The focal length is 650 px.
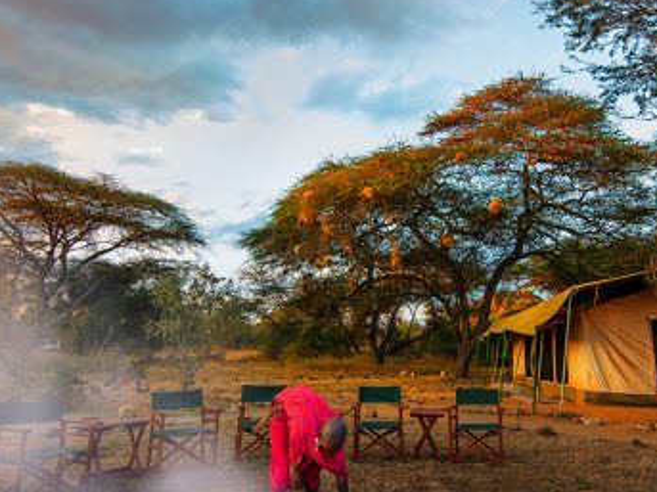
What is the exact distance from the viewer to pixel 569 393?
12.8m

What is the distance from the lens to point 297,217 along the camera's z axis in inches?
771

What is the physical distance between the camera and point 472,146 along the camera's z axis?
1627cm

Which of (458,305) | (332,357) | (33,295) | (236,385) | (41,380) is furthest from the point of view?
(332,357)

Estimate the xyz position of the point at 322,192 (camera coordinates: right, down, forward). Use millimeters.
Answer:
(-28, -1471, 18337)

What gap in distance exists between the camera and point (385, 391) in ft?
23.3

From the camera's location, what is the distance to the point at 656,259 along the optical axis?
29.0 feet

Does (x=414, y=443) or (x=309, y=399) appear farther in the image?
(x=414, y=443)

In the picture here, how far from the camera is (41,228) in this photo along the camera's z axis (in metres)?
22.7

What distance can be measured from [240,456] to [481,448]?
2627 millimetres

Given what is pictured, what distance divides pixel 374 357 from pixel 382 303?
2956mm

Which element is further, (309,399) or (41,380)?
(41,380)

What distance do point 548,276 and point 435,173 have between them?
26.8 ft

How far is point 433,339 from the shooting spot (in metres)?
28.3

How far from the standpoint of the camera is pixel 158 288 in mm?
12921

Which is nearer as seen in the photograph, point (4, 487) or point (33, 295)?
point (4, 487)

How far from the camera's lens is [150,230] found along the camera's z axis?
2260 centimetres

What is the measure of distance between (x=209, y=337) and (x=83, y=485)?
715cm

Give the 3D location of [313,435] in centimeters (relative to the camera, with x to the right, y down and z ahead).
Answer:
(-7, 118, 413)

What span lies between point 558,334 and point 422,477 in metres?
8.52

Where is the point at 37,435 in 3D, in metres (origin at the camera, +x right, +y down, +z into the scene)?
(-3.39, 2.29, 8.68)

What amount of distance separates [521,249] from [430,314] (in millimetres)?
8303

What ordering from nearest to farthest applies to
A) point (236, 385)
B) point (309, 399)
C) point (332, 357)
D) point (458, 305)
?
point (309, 399)
point (236, 385)
point (458, 305)
point (332, 357)
